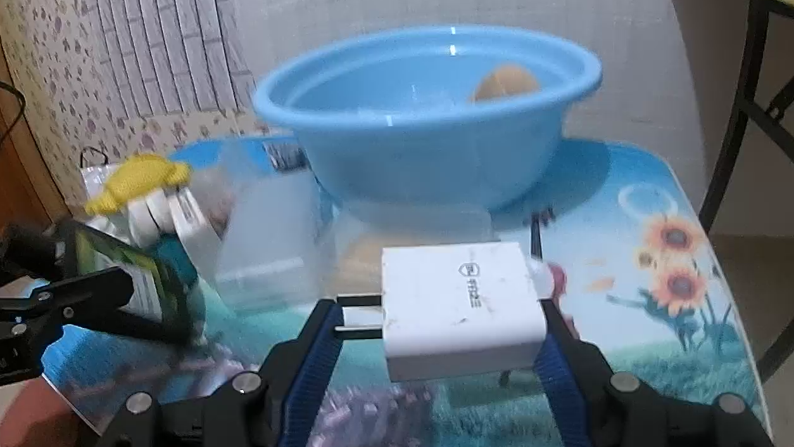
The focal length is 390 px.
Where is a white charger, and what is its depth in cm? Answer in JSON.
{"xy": [463, 309], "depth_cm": 10.4}
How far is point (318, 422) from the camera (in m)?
0.15
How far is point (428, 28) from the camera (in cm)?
37.4
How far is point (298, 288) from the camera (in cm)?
20.1
